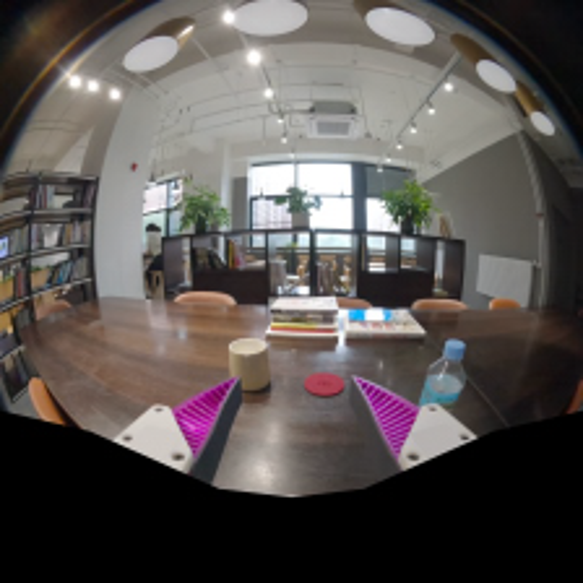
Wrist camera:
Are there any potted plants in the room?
Yes, there are.

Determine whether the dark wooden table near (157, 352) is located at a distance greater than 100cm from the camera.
No.

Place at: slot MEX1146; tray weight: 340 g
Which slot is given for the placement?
Slot MEX1146

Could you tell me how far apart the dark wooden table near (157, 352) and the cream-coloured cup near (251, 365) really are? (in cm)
Around 35.6cm.

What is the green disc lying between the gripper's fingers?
The disc lying there is red, not green, and looks like a coaster or lid.

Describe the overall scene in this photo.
A gripper with two magenta-lined fingers faces a dark wooden table in a bright room with books, plants and large windows. On the table are a cup, a red disc, a plastic bottle and some stacked books. Chairs surround the table, and round lights hang from the ceiling.

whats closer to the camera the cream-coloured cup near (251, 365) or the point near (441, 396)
The point near (441, 396).

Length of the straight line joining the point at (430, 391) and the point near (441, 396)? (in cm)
Around 2.0cm.

